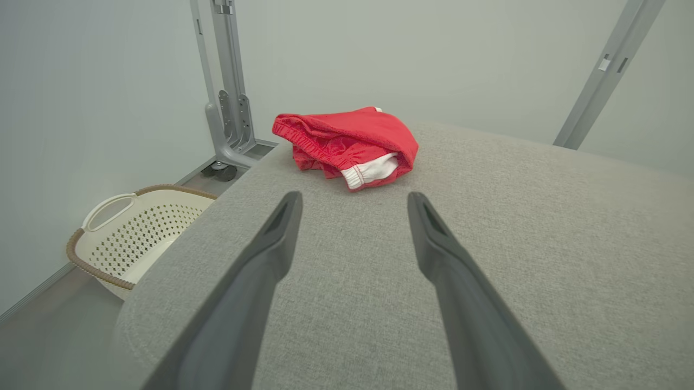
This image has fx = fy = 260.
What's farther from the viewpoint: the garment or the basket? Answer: basket
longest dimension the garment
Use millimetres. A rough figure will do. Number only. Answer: 148
